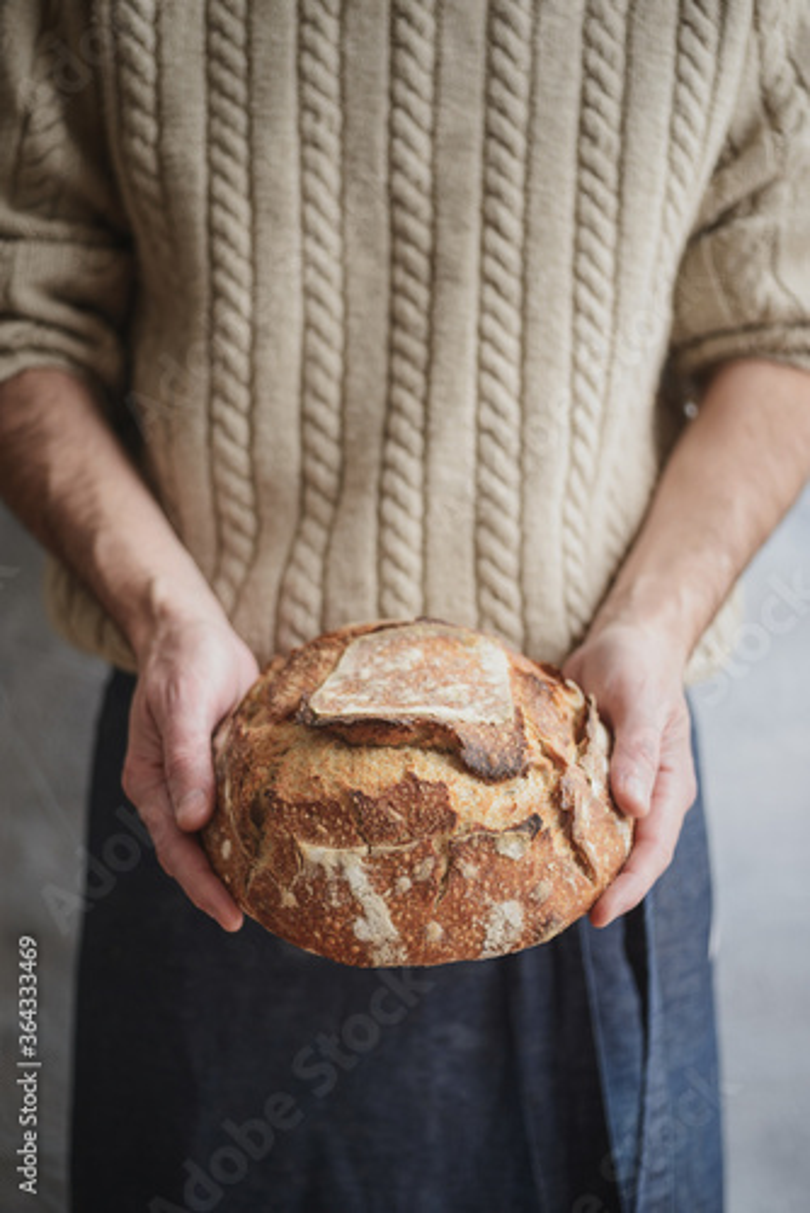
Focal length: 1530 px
Tell me if the crusty bread crust at (413, 811) is beyond 30 cm from the camera. Yes
Tell me if the spot at pixel (212, 857) is beyond 48 cm from the camera. Yes
Tell me if the spot at pixel (520, 864) is beyond 59 cm from the camera. Yes
Tell me if the spot at pixel (481, 976) is beyond 240 cm from the camera. No
Tell me if the spot at pixel (646, 124) is beyond 70 cm from the camera. Yes
How far would I have to move to get from the spot at pixel (520, 864) to the crusty bread crust at (413, 811) in a straight line in cm? Answer in a sentence. As the crow flies, the spot at pixel (520, 864) to the crusty bread crust at (413, 811) is 6.6 cm.
For the log: distance between the spot at pixel (646, 124) and the spot at pixel (481, 976) in cm? Answer in a sentence. Measured in 3D, the distance from the spot at pixel (646, 124) to the spot at pixel (481, 976) is 55.9 cm.
